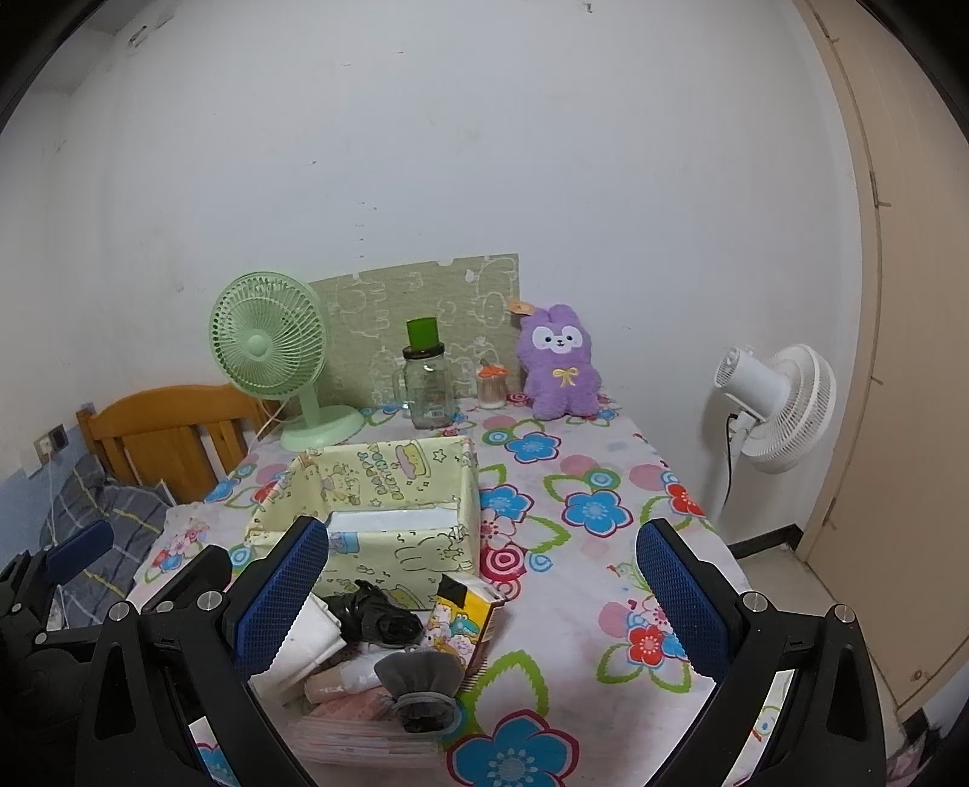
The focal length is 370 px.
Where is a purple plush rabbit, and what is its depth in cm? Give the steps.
Location: (561, 362)
Endpoints: (519, 365), (592, 352)
Size in the image = sqrt((592 - 519)^2 + (365 - 352)^2) = 74 px
Actual size: about 13.3 cm
Depth = focal length * actual size / size in the image = 370 * 13.3 / 74 = 66.5 cm
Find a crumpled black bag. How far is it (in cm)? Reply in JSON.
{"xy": [373, 615], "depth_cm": 23.6}
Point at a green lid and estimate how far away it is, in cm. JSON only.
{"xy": [423, 334], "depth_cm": 59.5}
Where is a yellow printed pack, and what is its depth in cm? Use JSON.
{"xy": [464, 621], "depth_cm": 23.2}
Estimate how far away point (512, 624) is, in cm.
27.8
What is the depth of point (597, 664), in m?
0.229
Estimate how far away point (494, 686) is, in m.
0.224
